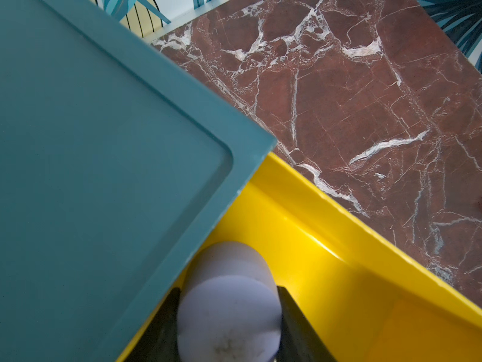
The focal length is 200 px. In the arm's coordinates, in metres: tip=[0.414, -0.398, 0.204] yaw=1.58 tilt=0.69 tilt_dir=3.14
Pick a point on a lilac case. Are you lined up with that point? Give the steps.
Lilac case: pixel (228, 326)
Spot straight below the gripper: (227, 294)
Error right in the picture ≈ 0.000 m
Error up in the picture ≈ -0.004 m
Picture right, in the arm's axes = (cos(yaw), sin(yaw)) = (cos(1.58), sin(1.58)) = (-0.009, 1.000)
Picture up, in the arm's axes = (-sin(yaw), cos(yaw)) = (-1.000, -0.009)
Move = error right × picture right + error up × picture up = 0.000 × (-0.009, 1.000) + (-0.004) × (-1.000, -0.009) = (0.004, 0.000) m
New position = tip + move = (0.414, -0.398) + (0.004, 0.000) = (0.418, -0.398) m
Distance to move = √(0.004² + 0.000²) = 0.004 m
Lined up (within 0.02 m)? 0.004 < 0.02, so yes
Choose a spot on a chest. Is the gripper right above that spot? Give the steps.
Chest: pixel (64, 156)
Spot straight below the gripper: (227, 294)
Error right in the picture ≈ -0.060 m
Error up in the picture ≈ 0.053 m
Picture right, in the arm's axes = (cos(yaw), sin(yaw)) = (cos(1.58), sin(1.58)) = (-0.009, 1.000)
Picture up, in the arm's axes = (-sin(yaw), cos(yaw)) = (-1.000, -0.009)
Move = error right × picture right + error up × picture up = -0.060 × (-0.009, 1.000) + 0.053 × (-1.000, -0.009) = (-0.052, -0.060) m
New position = tip + move = (0.414, -0.398) + (-0.052, -0.060) = (0.362, -0.458) m
Distance to move = √((-0.052)² + (-0.060)²) = 0.079 m
Lined up (within 0.02 m)? 0.079 ≥ 0.02, so no
